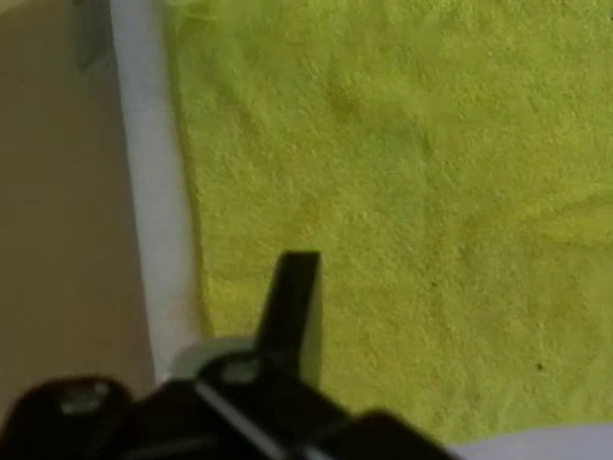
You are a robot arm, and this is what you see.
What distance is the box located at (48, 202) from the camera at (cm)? around 42cm
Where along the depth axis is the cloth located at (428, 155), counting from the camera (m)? around 0.58m
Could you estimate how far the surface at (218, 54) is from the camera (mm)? around 556mm
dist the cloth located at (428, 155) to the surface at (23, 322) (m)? around 0.29m
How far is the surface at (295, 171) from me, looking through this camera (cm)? around 59cm
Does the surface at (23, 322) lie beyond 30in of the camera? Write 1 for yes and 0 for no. 0
